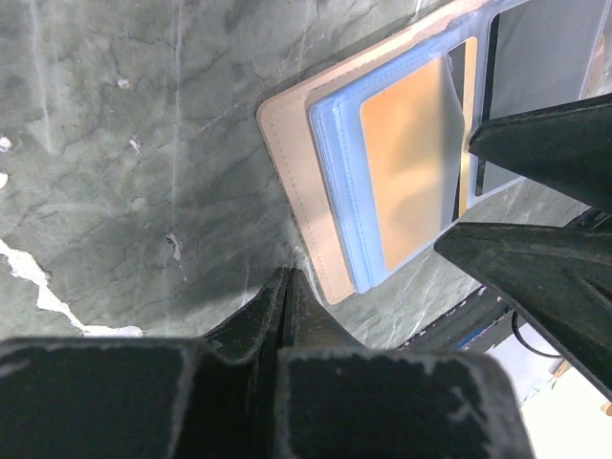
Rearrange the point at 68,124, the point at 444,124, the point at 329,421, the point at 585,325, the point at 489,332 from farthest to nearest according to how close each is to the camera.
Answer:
the point at 489,332 > the point at 444,124 > the point at 585,325 > the point at 68,124 > the point at 329,421

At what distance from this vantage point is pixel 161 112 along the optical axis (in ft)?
0.314

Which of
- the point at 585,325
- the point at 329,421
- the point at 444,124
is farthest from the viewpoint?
the point at 444,124

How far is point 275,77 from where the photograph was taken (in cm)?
10.7

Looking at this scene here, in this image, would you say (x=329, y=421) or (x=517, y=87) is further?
(x=517, y=87)

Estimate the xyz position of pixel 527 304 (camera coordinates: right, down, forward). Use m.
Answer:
(0.070, 0.023, 0.116)

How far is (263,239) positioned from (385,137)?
57 mm

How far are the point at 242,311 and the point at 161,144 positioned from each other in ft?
0.163

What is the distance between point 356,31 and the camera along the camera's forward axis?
0.372ft

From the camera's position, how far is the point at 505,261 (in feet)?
0.353

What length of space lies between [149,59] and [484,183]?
15.2cm

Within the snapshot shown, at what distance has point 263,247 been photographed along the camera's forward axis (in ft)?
0.455

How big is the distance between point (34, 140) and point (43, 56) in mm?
18

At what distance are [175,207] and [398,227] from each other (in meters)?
0.094

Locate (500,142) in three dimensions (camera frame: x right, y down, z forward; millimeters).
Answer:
(78, -35, 147)

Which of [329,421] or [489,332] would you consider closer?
[329,421]

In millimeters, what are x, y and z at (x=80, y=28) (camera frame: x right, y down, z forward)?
(-48, -43, 79)

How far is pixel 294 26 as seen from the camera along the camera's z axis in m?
0.103

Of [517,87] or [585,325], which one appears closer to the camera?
[585,325]

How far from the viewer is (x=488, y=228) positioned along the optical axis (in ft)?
0.361

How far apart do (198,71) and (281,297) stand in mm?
66

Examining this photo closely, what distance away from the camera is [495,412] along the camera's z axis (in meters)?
0.031

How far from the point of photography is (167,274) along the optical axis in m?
0.122
